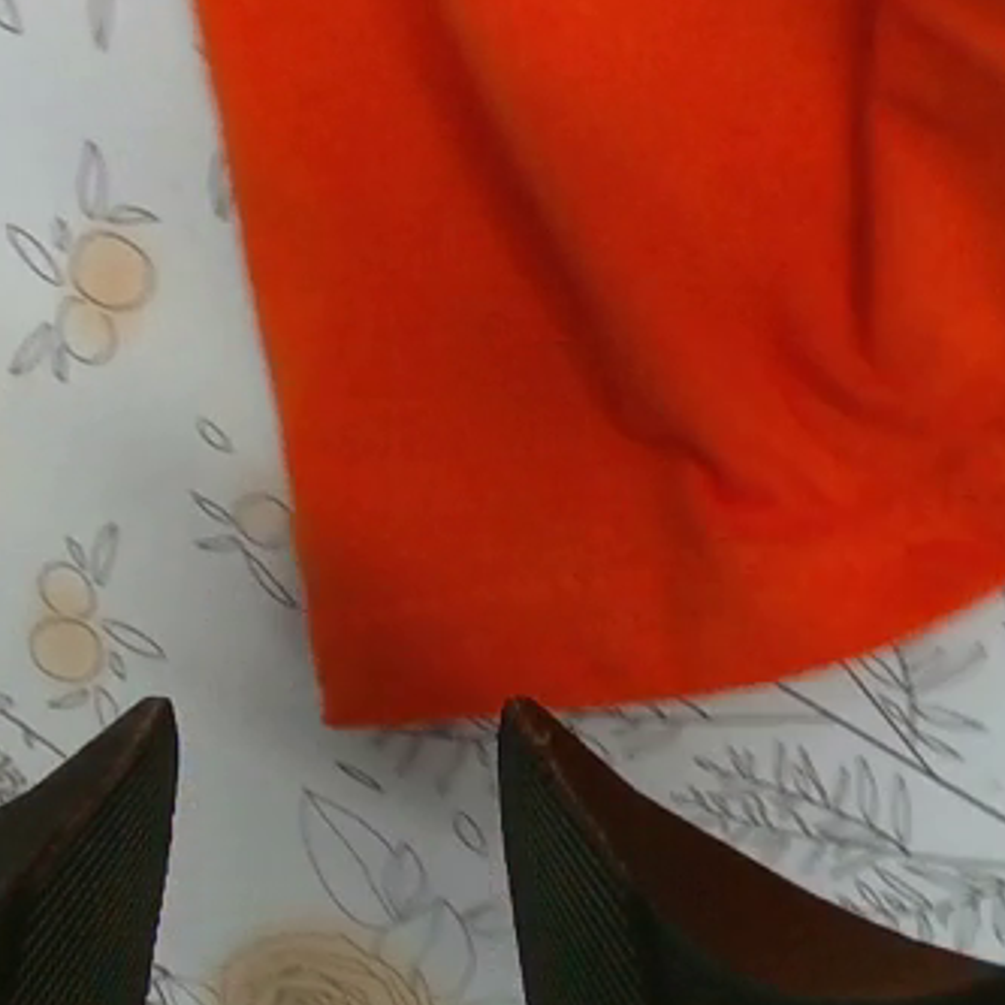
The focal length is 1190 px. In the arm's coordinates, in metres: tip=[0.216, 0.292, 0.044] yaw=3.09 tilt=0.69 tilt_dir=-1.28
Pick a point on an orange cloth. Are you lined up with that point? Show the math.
Orange cloth: at (771, 227)
Going straight down, the gripper lands at: (382, 670)
Offset right in the picture ≈ 0.049 m
Offset up in the picture ≈ 0.061 m
Picture right, in the arm's axes = (cos(yaw), sin(yaw)) = (cos(3.09), sin(3.09)) = (-0.999, 0.052)
Picture up, in the arm's axes = (-sin(yaw), cos(yaw)) = (-0.052, -0.999)
Move = offset right · picture right + offset up · picture up = 0.049 · (-0.999, 0.052) + 0.061 · (-0.052, -0.999) = (-0.052, -0.058) m
Target = tip + move = (0.216, 0.292) + (-0.052, -0.058) = (0.164, 0.234) m
Distance to move = √((-0.052)² + (-0.058)²) = 0.078 m
Lined up (within 0.02 m)? 0.078 ≥ 0.02, so no
